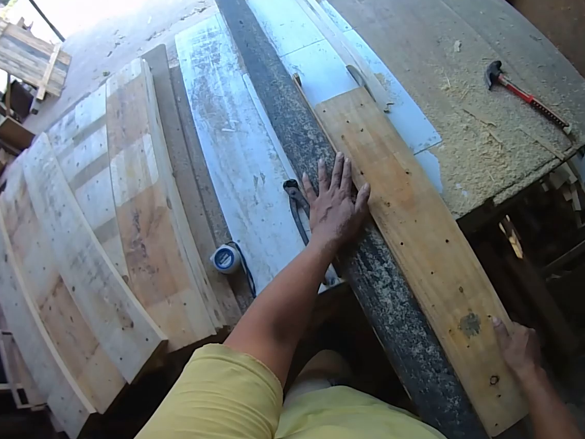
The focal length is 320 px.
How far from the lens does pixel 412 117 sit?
2.129 feet

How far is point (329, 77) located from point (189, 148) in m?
0.38

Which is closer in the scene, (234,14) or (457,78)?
(457,78)

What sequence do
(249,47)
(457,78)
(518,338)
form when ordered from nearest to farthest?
(518,338) < (457,78) < (249,47)

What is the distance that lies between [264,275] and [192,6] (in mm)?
2781

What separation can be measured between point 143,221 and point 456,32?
92.5cm

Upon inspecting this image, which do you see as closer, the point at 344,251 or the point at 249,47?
the point at 344,251

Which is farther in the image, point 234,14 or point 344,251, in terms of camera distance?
point 234,14

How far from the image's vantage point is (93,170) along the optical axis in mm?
674

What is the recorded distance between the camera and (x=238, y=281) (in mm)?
628

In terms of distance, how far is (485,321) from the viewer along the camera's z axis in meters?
0.48

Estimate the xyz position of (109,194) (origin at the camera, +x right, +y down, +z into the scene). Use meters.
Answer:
(-0.417, -0.048, 0.640)

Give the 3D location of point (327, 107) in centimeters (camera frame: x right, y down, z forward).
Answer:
(7.4, -24.5, 67.3)

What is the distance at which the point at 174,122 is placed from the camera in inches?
30.86

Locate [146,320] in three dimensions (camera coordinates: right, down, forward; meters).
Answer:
(-0.268, 0.181, 0.517)

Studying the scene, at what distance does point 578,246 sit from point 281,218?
1.25 metres

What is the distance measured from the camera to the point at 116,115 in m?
0.72

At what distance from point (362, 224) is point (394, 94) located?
334 millimetres

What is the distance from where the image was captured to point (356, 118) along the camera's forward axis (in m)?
0.65

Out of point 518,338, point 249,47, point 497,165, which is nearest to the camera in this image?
point 518,338

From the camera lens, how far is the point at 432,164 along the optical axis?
23.82 inches

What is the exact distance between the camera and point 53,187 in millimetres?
655

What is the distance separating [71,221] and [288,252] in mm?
513
